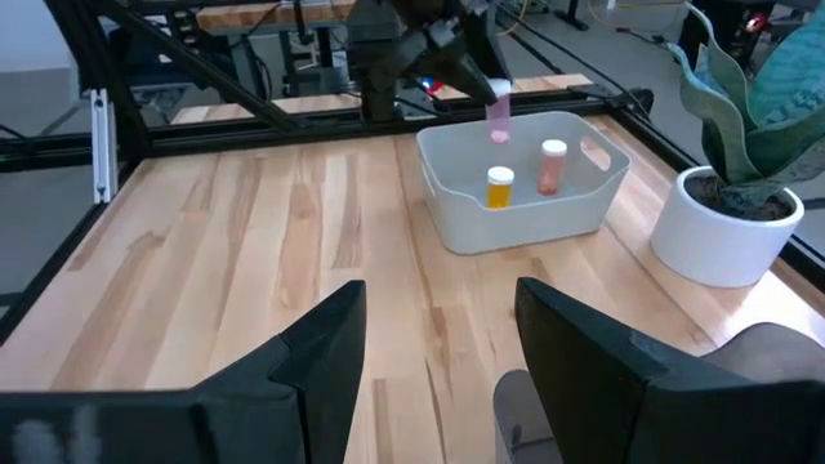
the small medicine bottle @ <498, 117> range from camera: 41.6 centimeters
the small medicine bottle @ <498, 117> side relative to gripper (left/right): right
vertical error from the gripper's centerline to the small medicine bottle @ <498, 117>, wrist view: up by 1.3 centimeters
